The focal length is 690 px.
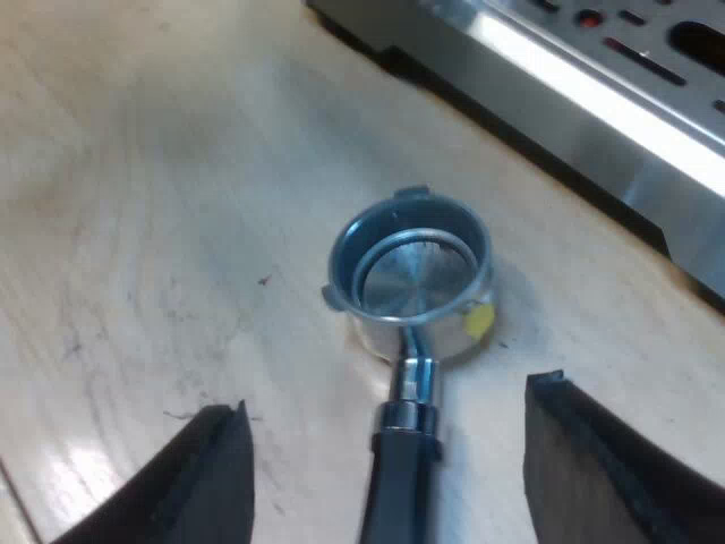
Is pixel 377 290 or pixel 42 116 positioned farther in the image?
pixel 42 116

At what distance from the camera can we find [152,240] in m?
0.32

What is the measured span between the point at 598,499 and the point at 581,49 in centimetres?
21.7

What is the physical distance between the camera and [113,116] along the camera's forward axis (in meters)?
0.36

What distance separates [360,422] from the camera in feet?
0.86

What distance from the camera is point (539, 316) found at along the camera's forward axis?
274 millimetres

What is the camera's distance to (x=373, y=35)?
13.11 inches

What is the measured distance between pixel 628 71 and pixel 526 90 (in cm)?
3.8

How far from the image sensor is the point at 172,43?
1.266 feet

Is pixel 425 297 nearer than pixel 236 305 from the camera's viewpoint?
Yes

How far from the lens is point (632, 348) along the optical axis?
0.26m

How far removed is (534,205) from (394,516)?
14.9cm

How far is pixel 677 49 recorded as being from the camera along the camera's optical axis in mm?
261

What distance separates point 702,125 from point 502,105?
0.08m

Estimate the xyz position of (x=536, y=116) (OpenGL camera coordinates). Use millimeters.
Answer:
(65, 67, -277)

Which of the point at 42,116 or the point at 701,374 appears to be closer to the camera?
the point at 701,374

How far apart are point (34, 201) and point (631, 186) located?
0.891 ft

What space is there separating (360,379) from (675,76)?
0.16 metres

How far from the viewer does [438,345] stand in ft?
0.80

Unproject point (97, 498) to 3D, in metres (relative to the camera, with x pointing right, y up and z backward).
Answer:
(-0.101, -0.079, -0.258)

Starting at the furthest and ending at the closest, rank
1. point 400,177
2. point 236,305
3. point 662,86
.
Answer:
point 400,177 → point 236,305 → point 662,86

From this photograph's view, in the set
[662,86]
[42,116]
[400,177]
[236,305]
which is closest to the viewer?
[662,86]

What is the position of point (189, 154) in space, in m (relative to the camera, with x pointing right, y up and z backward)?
(-0.090, 0.064, -0.341)
